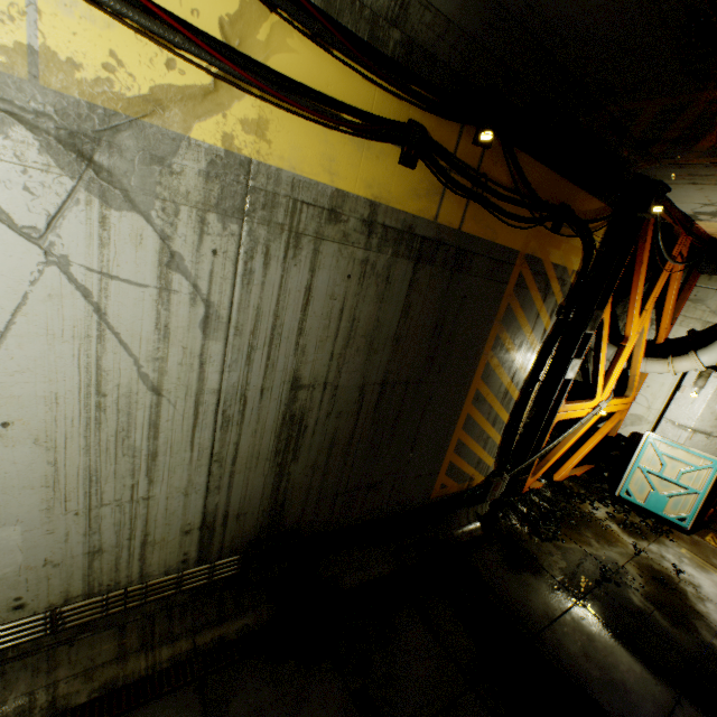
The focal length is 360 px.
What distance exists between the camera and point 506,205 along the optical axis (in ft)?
15.4

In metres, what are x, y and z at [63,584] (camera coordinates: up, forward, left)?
(-2.17, 3.45, 2.84)

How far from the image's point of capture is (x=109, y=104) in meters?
2.36

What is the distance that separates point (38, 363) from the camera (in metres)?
2.69

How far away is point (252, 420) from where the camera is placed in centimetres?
388

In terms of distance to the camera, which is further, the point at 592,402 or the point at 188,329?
the point at 592,402

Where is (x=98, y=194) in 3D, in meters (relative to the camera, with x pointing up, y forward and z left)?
(1.15, 2.50, 1.82)

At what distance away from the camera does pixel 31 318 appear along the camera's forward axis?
8.43 feet

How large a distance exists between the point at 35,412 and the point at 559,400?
864 centimetres

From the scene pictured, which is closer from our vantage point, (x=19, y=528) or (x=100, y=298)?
(x=100, y=298)

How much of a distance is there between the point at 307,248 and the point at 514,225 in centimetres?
306

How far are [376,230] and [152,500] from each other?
11.8 feet

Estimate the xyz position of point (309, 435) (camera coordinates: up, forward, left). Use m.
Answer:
(-0.94, 4.39, 0.60)

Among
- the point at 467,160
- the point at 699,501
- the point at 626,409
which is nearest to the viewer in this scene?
the point at 467,160

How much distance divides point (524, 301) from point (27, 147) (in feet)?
19.3

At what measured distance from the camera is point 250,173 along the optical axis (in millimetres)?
2955

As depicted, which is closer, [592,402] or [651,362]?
[592,402]

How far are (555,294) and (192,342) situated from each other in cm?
572

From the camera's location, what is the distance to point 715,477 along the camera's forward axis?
895 cm

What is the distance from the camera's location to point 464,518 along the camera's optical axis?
24.3ft

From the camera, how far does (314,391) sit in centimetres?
417

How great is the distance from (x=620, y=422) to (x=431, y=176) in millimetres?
10652

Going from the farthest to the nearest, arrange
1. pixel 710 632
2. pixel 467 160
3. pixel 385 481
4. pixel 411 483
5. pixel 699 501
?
1. pixel 699 501
2. pixel 710 632
3. pixel 411 483
4. pixel 385 481
5. pixel 467 160
